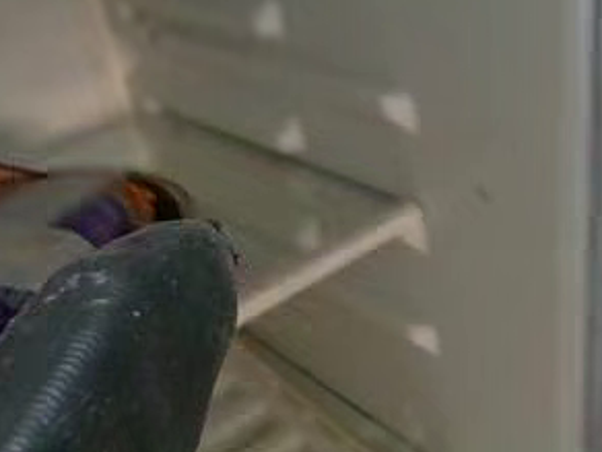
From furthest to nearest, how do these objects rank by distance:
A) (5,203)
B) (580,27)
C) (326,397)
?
(326,397)
(5,203)
(580,27)

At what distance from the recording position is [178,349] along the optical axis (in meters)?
0.086

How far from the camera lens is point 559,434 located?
387 millimetres

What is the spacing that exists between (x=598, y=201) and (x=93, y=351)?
27.2 cm

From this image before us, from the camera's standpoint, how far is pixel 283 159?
1.499ft

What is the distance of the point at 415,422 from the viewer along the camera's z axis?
473mm

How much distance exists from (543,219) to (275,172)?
17.2 centimetres

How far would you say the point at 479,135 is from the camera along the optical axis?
1.110ft

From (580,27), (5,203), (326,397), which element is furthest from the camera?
(326,397)

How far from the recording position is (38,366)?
70 mm

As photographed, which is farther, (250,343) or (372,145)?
(250,343)

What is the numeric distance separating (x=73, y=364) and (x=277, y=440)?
0.437 meters

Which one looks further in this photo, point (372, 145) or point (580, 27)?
point (372, 145)

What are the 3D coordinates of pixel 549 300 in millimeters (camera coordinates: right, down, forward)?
(106, 32, 351)

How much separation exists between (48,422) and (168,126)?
477 mm

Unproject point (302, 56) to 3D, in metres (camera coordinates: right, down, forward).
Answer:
(0.001, -0.081, 0.407)

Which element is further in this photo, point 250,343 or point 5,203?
point 250,343

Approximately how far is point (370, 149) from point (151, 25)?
0.172 m

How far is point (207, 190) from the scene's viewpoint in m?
0.526

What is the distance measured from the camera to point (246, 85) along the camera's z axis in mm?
453

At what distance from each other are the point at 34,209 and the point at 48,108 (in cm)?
19.8

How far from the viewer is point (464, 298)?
1.289 feet

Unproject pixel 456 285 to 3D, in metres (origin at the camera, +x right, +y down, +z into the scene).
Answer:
(0.073, 0.028, 0.394)
